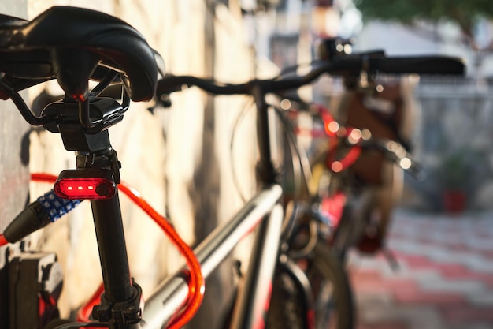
How far off is the handlebar at (x=321, y=69) from the red rear light at (x=85, y=185)?
Options: 0.38 metres | 0.19 metres | 0.54 metres | 0.27 metres
-> 0.54 metres
I need to know: is the handlebar grip at (x=418, y=65) over 0.76 metres from the camera?
Options: No | Yes
-> Yes
How far away from the viewer does the handlebar at (x=321, y=69) sit?
Options: 2.24 metres | 1.34 metres
-> 1.34 metres
From where this photo was taken, how far away is the red rear light at (x=85, y=185)?
Options: 0.92 metres | 2.31 metres | 1.45 metres
-> 0.92 metres
Can you tell how far the spot at (x=265, y=257) is from the camera?
Options: 0.68 metres | 1.41 metres | 0.33 metres
-> 1.41 metres
Estimate the distance that separates the handlebar grip at (x=418, y=65) and the spot at (x=265, y=257).
Options: 0.40 metres | 0.20 metres
-> 0.40 metres
